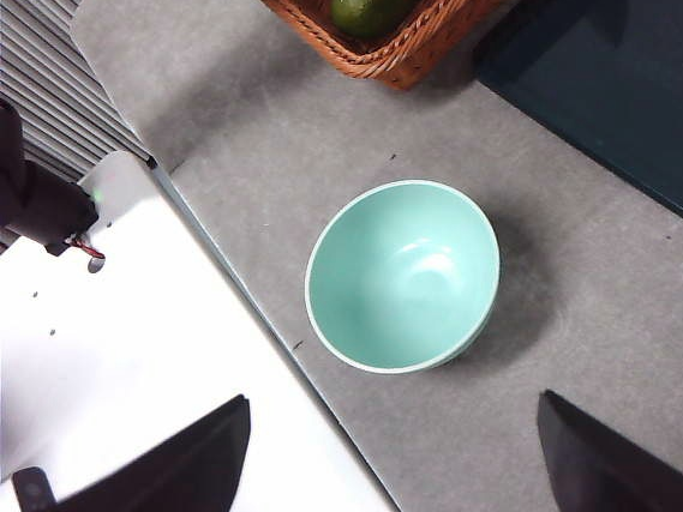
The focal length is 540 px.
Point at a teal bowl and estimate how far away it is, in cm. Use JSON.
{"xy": [401, 284], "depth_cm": 37.0}
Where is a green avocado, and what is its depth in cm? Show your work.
Location: (361, 14)
Edges: (331, 16), (405, 16)
Apparent size = 405 - 331 = 74 px
True size ≈ 6.0 cm
Depth = focal length × true size / apparent size = 540 × 6.0 / 74 = 43.8 cm
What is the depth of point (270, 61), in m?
0.500
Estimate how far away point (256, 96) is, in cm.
49.1
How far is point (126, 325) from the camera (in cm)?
44.8
